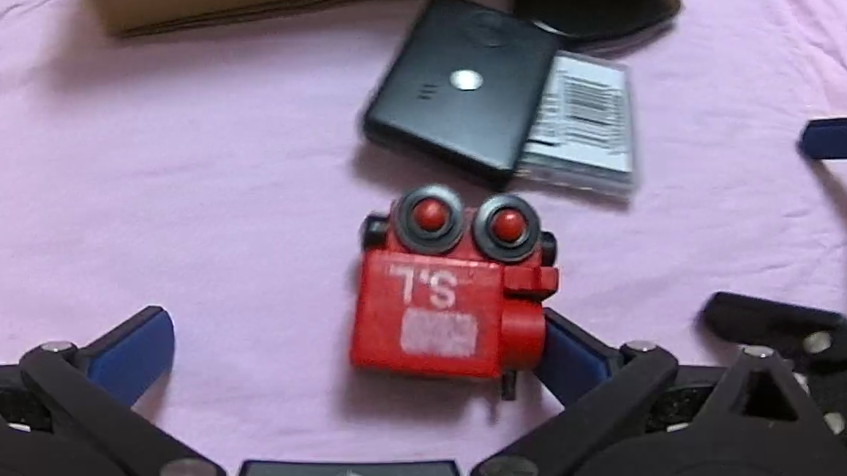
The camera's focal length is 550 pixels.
Edge to edge, the black power bank at (458, 96) spans 47 mm.
Given the red toy train at (454, 284) and the black power bank at (458, 96), the farther one from the lens is the black power bank.
The black power bank at (458, 96) and the red toy train at (454, 284) sit about 64 mm from each other.
